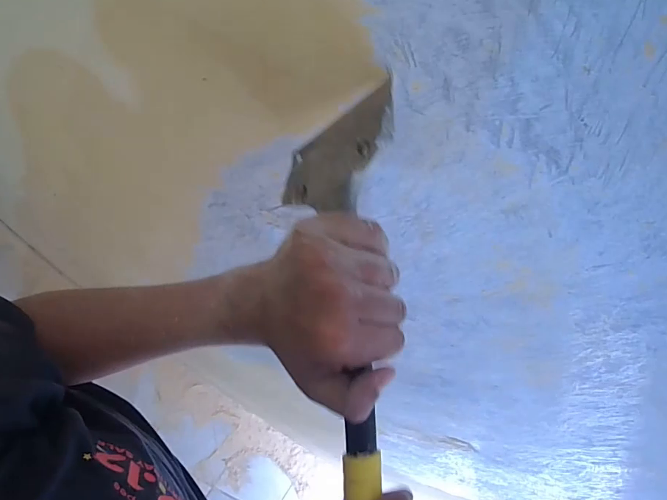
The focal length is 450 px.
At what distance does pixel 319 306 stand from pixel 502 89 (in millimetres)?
144

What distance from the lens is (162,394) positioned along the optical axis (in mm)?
1383

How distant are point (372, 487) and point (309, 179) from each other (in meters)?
0.191

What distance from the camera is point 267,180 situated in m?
0.359

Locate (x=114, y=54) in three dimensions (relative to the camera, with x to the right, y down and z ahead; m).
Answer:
(-0.161, -0.153, 0.294)

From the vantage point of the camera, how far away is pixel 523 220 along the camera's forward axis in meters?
0.272

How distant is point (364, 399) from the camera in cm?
23.0

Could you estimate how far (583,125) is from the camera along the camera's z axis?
0.201 m

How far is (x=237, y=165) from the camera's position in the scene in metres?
0.355

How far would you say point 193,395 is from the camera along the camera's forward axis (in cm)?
144.3

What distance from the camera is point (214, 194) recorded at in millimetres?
413

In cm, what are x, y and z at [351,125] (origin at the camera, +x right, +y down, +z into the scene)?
(1.3, -7.1, 25.5)

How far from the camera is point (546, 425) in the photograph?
493mm

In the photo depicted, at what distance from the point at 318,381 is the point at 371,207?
13.6 cm

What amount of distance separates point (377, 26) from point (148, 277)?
636 millimetres

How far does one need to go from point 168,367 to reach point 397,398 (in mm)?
985

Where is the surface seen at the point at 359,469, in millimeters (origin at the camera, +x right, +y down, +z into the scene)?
(22, 127, 244)

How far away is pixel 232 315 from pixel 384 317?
0.097 meters
